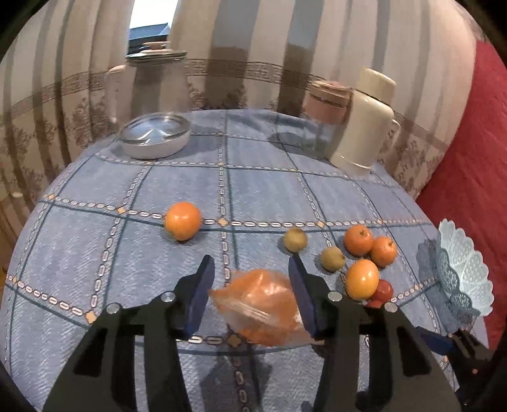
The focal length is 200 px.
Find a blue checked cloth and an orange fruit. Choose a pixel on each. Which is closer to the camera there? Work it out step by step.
Blue checked cloth: pixel (94, 245), depth ~ 15.3 cm
Orange fruit: pixel (183, 219), depth ~ 18.3 cm
Depths: 15.3 < 18.3
Closer: blue checked cloth
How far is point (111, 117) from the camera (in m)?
0.31
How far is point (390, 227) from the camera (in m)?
0.27
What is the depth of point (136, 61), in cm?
19.3
